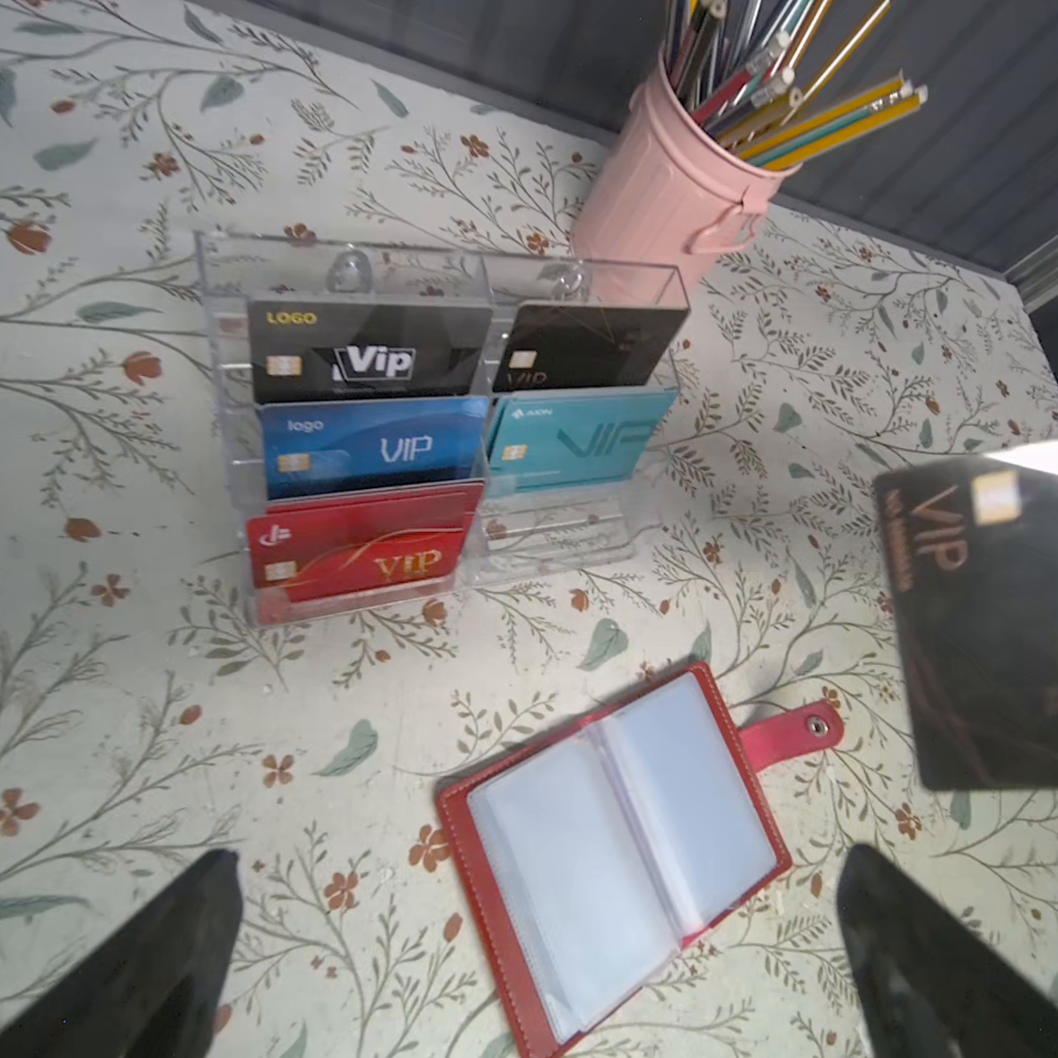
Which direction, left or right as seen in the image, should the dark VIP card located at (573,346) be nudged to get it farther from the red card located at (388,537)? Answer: right
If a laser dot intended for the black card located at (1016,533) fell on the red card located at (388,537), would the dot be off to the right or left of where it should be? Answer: left
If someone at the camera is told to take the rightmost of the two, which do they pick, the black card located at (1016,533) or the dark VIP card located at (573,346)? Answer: the black card
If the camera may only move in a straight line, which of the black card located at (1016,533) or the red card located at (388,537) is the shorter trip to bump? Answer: the black card
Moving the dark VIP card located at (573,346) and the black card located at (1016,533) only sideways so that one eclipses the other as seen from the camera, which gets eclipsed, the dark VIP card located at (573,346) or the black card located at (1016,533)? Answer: the dark VIP card
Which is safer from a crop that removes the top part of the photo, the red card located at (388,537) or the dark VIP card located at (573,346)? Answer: the red card
